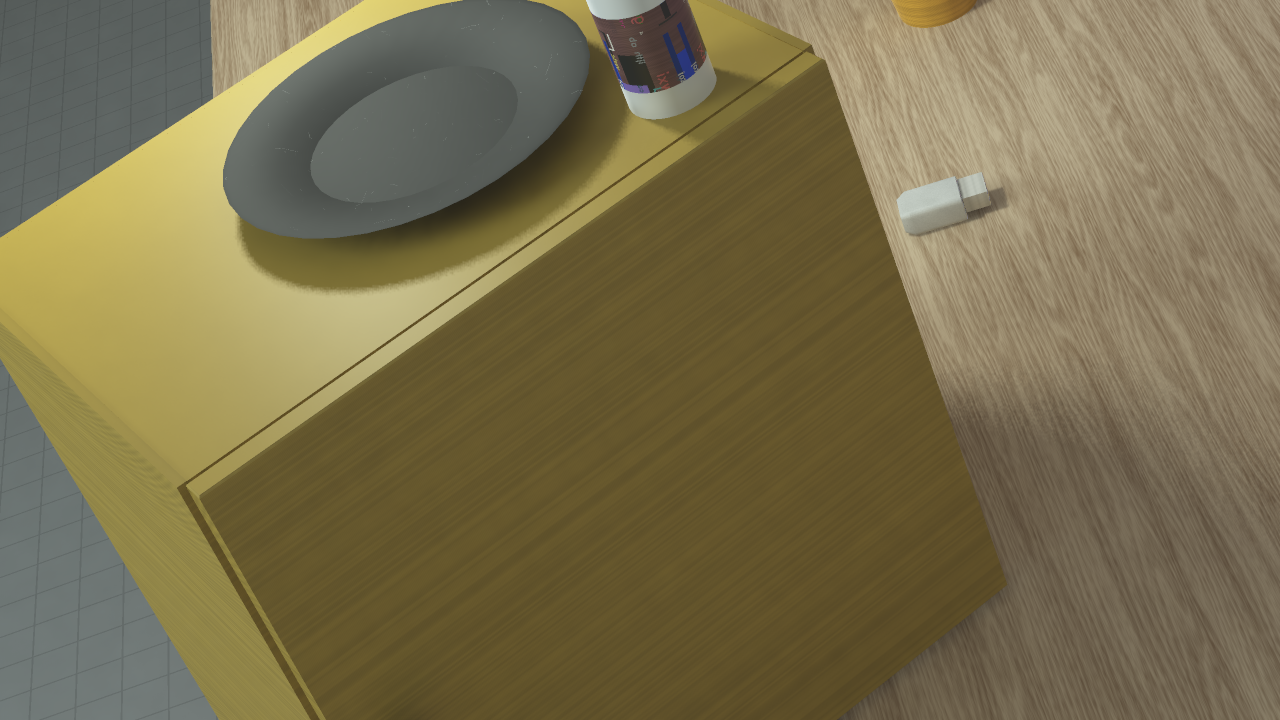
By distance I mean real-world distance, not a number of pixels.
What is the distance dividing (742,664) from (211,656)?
0.28 m

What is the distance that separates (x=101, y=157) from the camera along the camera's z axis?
3.58 m

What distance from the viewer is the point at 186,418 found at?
124.9 centimetres

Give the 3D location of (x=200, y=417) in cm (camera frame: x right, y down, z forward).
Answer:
(-19.3, 2.5, 124.6)

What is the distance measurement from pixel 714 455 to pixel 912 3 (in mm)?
666

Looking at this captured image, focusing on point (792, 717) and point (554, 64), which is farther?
point (792, 717)

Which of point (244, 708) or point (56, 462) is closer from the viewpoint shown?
point (244, 708)

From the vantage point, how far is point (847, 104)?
6.266ft

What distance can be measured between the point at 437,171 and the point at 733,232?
0.14 metres

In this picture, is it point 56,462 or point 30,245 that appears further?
point 56,462

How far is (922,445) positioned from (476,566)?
0.852 ft

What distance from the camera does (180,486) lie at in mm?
1211

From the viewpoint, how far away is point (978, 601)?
1498 millimetres

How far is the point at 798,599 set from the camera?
4.668ft

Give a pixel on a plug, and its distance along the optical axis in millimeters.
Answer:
[942, 203], 1758 millimeters

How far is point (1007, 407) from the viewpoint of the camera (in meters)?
1.62

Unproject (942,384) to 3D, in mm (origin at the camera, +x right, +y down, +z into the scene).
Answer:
(176, 14, 1654)

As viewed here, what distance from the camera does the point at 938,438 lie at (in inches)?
56.53
